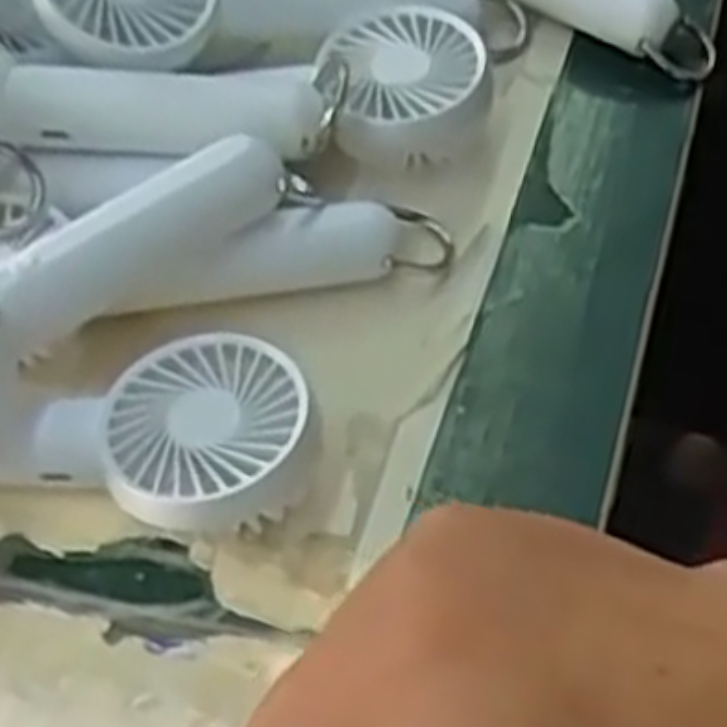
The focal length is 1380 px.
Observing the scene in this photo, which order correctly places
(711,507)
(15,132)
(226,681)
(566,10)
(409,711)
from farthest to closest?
1. (711,507)
2. (566,10)
3. (15,132)
4. (226,681)
5. (409,711)

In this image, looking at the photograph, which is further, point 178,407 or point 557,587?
point 178,407

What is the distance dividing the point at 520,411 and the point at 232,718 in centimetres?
12.1

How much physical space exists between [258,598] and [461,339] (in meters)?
0.10

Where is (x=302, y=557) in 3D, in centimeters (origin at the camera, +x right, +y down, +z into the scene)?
(-1.6, 5.3, 38.1)

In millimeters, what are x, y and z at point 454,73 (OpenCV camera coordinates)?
(30, -94, 450)

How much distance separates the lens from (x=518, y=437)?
0.40m

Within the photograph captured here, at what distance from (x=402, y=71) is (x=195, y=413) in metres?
0.14

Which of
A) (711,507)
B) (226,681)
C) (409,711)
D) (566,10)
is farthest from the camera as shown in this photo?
(711,507)

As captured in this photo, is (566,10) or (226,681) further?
(566,10)

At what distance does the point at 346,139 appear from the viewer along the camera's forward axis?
0.45m

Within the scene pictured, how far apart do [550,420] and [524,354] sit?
2.5 cm

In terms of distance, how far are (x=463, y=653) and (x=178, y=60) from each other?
0.31 m

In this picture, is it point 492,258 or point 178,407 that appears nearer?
point 178,407

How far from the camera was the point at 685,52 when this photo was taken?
495mm

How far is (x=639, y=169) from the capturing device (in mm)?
456

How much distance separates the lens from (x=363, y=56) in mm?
453

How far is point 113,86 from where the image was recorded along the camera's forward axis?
0.44 meters

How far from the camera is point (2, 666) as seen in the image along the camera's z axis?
0.37m

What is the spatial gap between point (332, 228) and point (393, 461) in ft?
0.25

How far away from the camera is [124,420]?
378 millimetres

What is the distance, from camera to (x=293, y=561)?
1.250 feet

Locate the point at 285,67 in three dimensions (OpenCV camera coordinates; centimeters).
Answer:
(-2.5, -9.6, 45.6)
